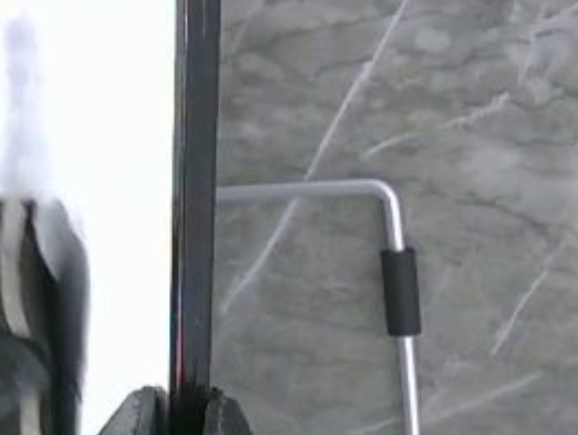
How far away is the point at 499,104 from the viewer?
249 mm

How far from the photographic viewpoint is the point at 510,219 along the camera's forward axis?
9.97 inches

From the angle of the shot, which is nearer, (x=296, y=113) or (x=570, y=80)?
(x=570, y=80)

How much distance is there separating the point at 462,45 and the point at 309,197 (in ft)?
0.213

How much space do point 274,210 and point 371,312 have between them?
0.045 metres

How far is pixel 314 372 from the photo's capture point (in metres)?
0.291

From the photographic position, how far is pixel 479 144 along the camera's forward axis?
0.253 m

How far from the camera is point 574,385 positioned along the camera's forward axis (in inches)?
10.03

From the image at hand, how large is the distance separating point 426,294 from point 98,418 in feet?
0.418

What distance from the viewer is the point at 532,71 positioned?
244mm

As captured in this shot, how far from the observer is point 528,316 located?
0.842ft

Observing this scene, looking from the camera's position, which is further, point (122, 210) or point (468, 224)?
point (468, 224)

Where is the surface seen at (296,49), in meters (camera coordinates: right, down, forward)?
(0.002, -0.050, 0.271)

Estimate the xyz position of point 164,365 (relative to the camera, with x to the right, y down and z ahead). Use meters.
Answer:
(-0.020, 0.024, 0.136)

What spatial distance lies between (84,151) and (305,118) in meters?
0.109

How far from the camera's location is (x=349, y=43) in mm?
263

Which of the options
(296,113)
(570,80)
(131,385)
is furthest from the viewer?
(296,113)
